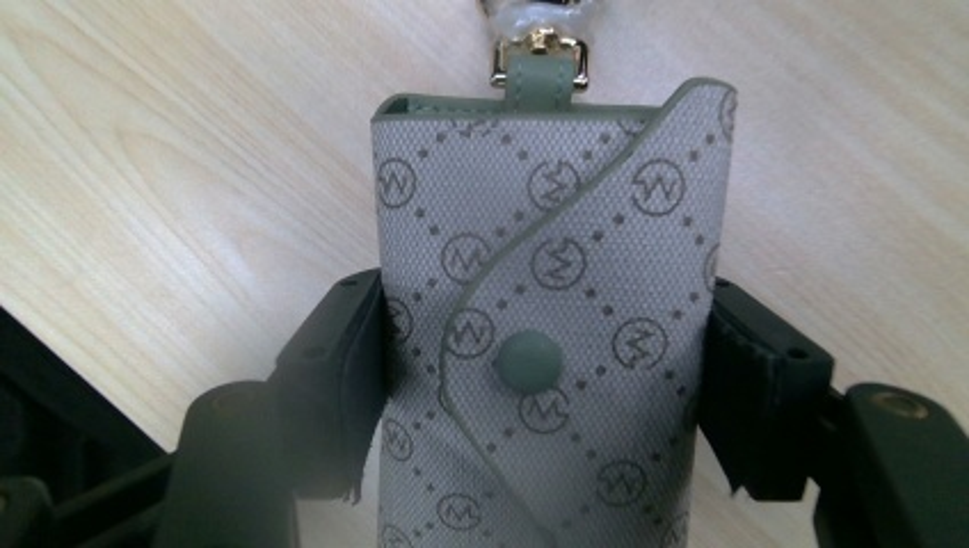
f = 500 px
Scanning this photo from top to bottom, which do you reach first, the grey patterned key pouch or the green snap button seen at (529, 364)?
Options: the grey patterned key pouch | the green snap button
the grey patterned key pouch
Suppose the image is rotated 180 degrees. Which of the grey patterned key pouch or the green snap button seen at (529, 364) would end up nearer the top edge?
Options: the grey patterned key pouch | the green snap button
the green snap button
